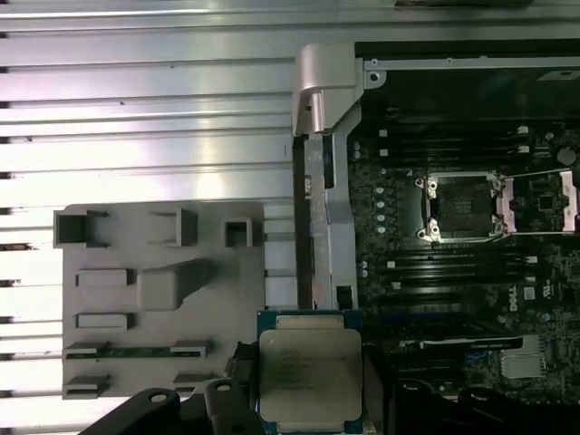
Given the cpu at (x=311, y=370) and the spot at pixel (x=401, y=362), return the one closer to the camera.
cpu at (x=311, y=370)
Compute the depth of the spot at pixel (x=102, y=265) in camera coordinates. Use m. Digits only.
0.384
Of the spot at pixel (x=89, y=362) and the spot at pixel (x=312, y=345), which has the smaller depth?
spot at pixel (x=312, y=345)
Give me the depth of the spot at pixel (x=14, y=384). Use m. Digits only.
0.385
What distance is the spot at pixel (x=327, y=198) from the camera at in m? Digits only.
0.246
